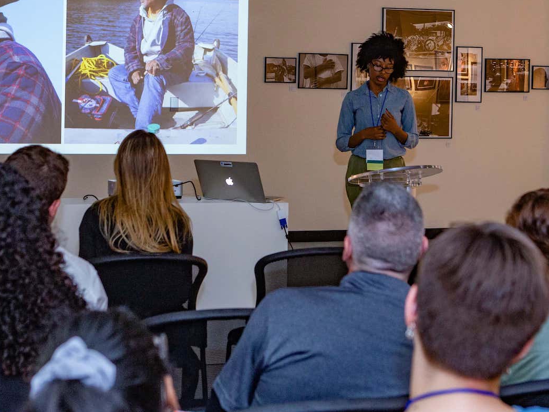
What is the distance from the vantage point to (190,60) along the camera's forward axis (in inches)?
218

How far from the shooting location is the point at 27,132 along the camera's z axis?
537cm

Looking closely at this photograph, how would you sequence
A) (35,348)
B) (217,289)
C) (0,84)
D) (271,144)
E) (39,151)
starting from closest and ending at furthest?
1. (35,348)
2. (39,151)
3. (217,289)
4. (0,84)
5. (271,144)

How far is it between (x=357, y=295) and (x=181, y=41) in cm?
428

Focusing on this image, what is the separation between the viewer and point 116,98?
18.1 ft

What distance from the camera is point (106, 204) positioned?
299 centimetres

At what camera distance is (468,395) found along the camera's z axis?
1.08m

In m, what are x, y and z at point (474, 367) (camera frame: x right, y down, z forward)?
(0.27, 0.22, 1.05)

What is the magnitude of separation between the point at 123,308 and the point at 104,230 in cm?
206

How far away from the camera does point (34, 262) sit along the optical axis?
1400mm

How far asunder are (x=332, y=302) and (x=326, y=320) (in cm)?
4

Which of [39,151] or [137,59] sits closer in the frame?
[39,151]

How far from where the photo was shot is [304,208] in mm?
7716

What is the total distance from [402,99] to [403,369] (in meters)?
4.03

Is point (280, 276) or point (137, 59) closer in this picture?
point (280, 276)

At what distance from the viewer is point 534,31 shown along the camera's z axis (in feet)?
26.1

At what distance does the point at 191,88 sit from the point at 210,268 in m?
1.74

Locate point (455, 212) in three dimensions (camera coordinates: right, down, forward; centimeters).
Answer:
(187, 7, 806)

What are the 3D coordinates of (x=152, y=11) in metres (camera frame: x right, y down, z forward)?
(-0.88, -1.39, 5.55)

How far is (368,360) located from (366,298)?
121 mm

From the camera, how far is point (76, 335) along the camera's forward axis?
0.88 m

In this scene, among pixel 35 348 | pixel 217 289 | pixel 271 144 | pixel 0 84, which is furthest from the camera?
pixel 271 144

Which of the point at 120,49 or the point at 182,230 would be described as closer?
the point at 182,230
